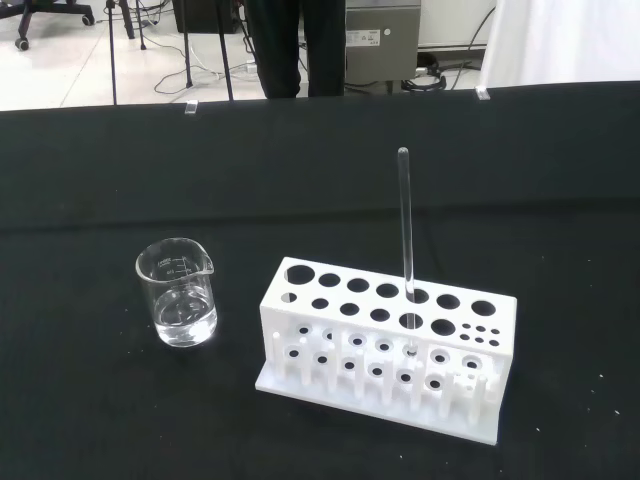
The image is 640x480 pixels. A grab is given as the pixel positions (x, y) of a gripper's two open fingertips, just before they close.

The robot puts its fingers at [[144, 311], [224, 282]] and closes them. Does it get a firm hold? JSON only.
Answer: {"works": true}

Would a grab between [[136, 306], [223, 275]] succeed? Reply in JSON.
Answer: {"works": true}

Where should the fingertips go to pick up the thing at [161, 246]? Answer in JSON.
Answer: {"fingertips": [[131, 291], [220, 268]]}

